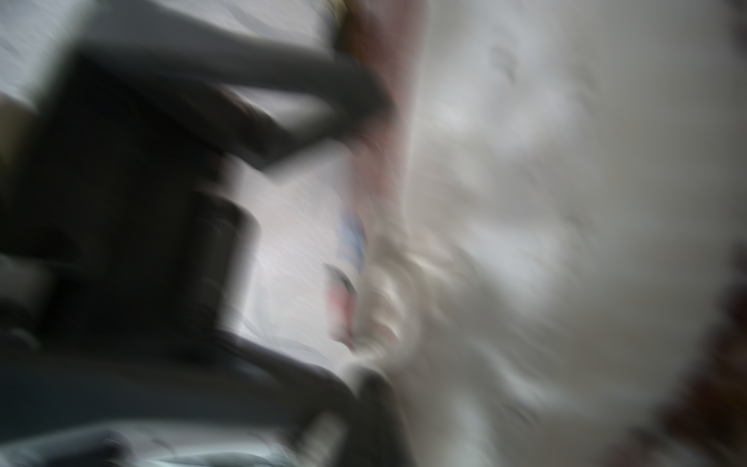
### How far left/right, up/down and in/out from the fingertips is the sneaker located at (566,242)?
4.1 centimeters right, 6.3 centimeters up, 1.6 centimeters back

